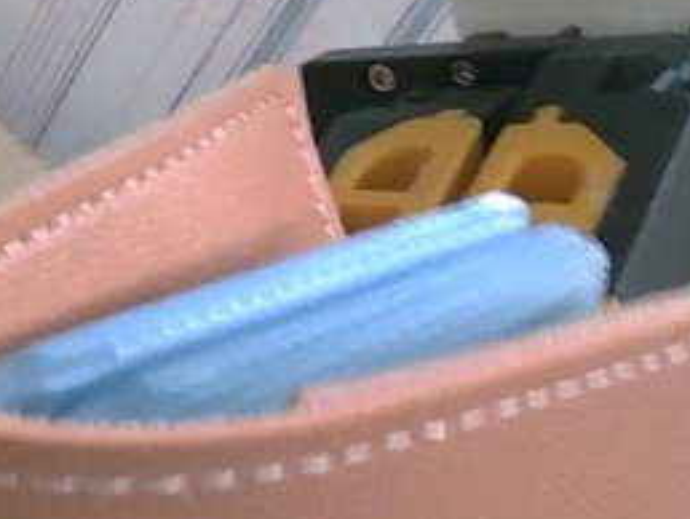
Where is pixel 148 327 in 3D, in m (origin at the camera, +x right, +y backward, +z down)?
(-0.014, -0.073, 0.005)

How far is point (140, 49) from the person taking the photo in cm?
74.1

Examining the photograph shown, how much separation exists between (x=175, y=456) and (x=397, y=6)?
67.1 cm

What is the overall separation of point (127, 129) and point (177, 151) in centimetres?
69.4

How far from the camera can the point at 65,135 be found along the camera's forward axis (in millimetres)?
771

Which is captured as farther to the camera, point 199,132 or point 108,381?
point 199,132

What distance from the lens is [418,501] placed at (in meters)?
0.071

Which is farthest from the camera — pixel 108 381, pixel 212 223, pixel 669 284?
pixel 669 284

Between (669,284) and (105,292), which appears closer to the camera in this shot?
(105,292)

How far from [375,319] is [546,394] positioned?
15 millimetres

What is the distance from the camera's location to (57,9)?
74.0 centimetres

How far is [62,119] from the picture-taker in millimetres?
767

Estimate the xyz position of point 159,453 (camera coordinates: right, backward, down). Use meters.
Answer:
(-0.011, -0.061, 0.012)

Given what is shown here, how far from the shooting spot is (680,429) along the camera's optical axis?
0.270 ft

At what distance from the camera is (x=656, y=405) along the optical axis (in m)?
0.079

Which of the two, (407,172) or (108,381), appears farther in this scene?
(407,172)

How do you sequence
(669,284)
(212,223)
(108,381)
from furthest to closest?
(669,284) > (212,223) > (108,381)

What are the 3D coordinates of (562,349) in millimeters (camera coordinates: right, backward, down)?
(15, -73, 6)

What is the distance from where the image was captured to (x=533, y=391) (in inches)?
2.83

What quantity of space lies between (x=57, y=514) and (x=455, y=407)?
27 millimetres

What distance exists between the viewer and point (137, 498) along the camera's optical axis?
0.061 metres

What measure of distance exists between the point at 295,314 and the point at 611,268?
5.7 cm

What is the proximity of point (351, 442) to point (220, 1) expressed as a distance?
68.7 centimetres
